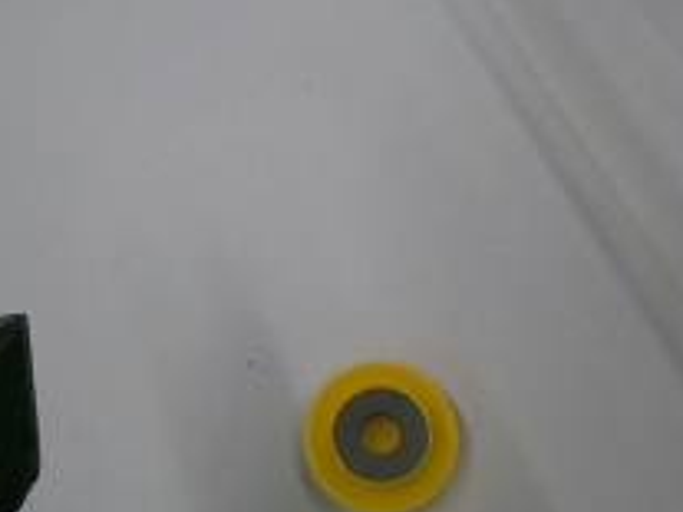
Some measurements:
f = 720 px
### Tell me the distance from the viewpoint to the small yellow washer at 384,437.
14.0cm.

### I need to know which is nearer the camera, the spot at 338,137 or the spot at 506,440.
The spot at 506,440.

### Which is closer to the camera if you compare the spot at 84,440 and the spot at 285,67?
The spot at 84,440.

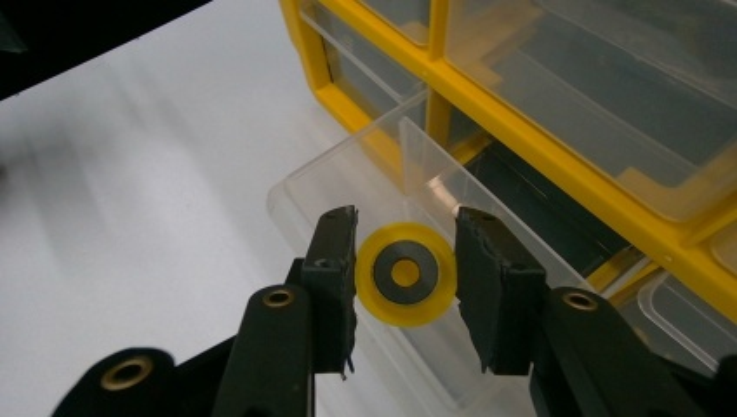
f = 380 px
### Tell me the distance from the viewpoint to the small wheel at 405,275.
8.9cm.

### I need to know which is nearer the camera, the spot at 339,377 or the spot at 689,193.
The spot at 689,193.

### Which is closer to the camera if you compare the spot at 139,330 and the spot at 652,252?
The spot at 652,252.

